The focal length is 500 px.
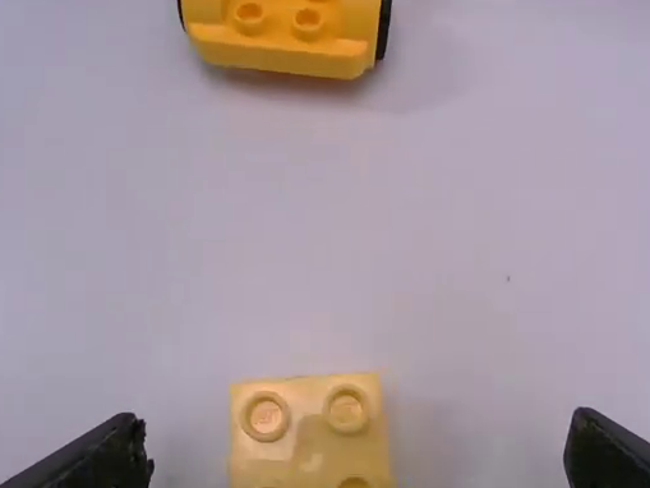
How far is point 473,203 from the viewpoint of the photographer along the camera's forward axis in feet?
0.463

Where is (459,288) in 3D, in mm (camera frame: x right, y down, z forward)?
(35, 12, 131)

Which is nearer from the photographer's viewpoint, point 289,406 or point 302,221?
point 289,406

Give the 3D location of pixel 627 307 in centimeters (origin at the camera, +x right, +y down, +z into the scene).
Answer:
(8.1, 1.7, 12.8)

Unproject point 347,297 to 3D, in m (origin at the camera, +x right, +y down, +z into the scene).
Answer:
(0.006, 0.014, 0.130)

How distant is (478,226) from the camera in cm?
13.8

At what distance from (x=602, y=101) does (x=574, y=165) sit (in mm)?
28

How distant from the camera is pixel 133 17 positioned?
17.1 cm

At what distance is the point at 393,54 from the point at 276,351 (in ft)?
0.338

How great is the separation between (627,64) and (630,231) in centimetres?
6.4

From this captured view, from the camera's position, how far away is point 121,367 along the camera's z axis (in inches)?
4.85

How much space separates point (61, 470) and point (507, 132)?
139 millimetres

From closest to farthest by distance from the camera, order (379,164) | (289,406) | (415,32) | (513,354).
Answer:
(289,406) < (513,354) < (379,164) < (415,32)

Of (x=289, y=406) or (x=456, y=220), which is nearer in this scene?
(x=289, y=406)

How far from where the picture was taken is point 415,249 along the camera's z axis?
0.135 metres

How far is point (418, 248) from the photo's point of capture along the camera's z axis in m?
0.135

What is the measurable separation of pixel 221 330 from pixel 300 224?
0.035 m

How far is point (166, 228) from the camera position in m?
0.139

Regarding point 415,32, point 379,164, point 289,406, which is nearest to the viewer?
point 289,406

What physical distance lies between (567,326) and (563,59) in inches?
3.65

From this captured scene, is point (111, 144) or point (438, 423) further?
point (111, 144)

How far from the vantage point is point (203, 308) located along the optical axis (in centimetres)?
12.9

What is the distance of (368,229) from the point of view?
13.8 cm
